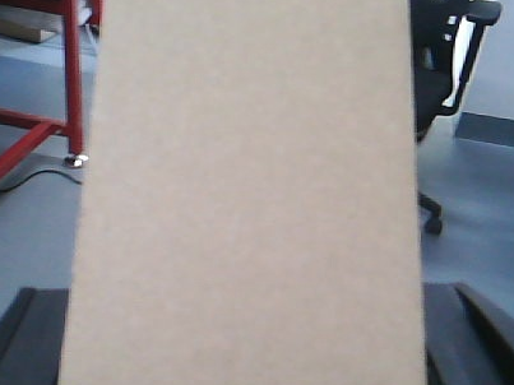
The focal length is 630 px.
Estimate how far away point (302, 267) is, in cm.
7.9
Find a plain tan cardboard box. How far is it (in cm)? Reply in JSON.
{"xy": [244, 338], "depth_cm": 7.7}
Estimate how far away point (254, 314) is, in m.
0.077
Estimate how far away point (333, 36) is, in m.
0.086
